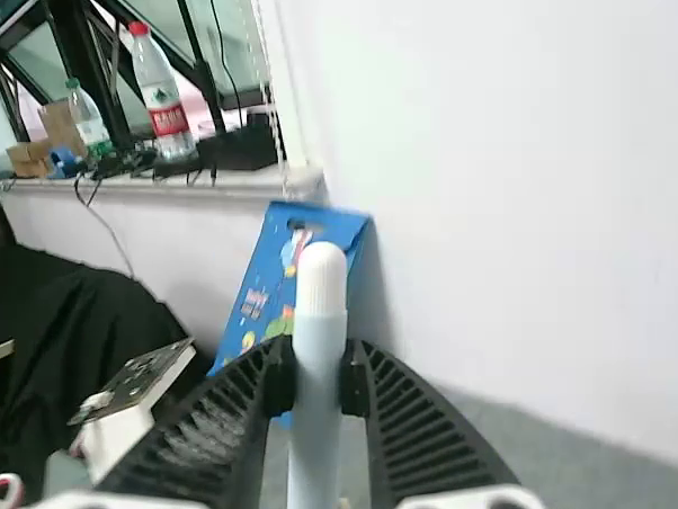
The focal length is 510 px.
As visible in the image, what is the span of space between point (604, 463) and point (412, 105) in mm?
396

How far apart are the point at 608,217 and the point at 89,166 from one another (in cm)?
134.5

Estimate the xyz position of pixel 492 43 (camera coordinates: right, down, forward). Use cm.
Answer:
(13.5, -18.5, 44.1)

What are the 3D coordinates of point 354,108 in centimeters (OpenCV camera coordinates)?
(1.8, -16.9, 58.5)

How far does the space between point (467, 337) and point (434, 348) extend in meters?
0.057

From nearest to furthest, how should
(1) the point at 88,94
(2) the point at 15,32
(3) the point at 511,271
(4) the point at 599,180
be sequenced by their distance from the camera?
(4) the point at 599,180, (3) the point at 511,271, (1) the point at 88,94, (2) the point at 15,32

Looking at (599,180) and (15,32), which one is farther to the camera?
(15,32)

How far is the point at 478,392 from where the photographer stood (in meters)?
0.599

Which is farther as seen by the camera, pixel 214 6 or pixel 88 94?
pixel 88 94

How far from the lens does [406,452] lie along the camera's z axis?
8.6 cm

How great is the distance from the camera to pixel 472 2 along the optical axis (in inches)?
17.40

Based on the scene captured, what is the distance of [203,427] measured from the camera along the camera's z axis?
0.300 ft

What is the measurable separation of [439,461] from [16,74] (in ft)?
9.409

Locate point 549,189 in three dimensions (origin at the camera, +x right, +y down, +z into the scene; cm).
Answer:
(18.8, -5.8, 45.1)

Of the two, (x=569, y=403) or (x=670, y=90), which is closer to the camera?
(x=670, y=90)

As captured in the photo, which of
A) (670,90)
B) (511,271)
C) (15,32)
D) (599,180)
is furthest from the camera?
(15,32)

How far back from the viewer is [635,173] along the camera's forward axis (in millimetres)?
396

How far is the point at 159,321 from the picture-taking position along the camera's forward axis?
2.974ft

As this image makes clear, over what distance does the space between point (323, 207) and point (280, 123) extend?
131mm

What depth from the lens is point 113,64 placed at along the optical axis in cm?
161.4

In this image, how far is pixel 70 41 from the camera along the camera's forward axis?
1.488 m

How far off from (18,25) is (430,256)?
7.595 ft

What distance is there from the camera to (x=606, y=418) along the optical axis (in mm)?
494
